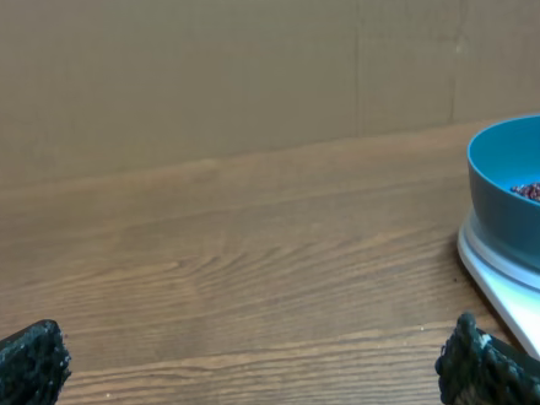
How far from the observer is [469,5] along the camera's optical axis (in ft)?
1.772

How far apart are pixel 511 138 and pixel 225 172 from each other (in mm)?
351

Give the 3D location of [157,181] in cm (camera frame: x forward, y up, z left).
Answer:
(57.2, 3.1, 16.2)

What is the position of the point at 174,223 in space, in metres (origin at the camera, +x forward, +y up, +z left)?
(0.465, -0.025, 0.112)

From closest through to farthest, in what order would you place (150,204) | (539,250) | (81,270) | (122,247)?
(539,250), (81,270), (122,247), (150,204)

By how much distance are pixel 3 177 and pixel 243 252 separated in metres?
0.451

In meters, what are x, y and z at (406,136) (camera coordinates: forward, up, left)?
(0.596, 0.097, -0.203)

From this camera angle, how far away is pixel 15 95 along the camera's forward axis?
550 millimetres

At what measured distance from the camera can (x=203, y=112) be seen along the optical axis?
583 millimetres

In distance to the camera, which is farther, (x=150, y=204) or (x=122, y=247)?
(x=150, y=204)

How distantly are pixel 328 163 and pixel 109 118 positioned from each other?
1.059 ft

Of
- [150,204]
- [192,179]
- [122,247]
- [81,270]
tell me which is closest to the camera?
[81,270]

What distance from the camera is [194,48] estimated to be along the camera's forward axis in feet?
1.770

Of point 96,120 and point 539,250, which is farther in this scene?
point 96,120

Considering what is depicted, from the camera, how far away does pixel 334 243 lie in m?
0.396

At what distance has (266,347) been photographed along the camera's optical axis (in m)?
0.297

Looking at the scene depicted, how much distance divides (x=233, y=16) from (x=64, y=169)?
34.5cm

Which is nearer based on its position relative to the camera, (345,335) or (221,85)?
(345,335)

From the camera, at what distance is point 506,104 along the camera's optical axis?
2.007 ft

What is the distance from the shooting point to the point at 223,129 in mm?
598

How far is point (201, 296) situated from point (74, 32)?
401 mm

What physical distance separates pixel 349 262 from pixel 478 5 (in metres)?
0.420

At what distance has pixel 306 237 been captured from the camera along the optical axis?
1.345 feet
